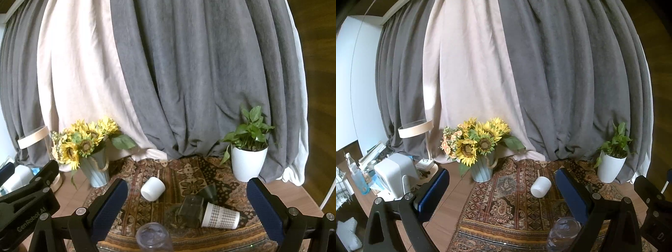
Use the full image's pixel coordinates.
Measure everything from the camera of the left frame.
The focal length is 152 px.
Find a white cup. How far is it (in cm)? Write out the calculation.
Pixel: (152, 189)
Opposite edges: (144, 182), (160, 195)
Size in pixels = √((160 - 144)² + (195 - 182)²) = 21 px
Physical size ≈ 6.7 cm
Distance from the camera = focal length × physical size / size in pixels = 152 × 6.7 / 21 = 48.5 cm
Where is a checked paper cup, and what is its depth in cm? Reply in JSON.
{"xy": [220, 216], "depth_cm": 34.0}
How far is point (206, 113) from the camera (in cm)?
51.6
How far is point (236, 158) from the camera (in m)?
0.50
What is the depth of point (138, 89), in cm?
49.9
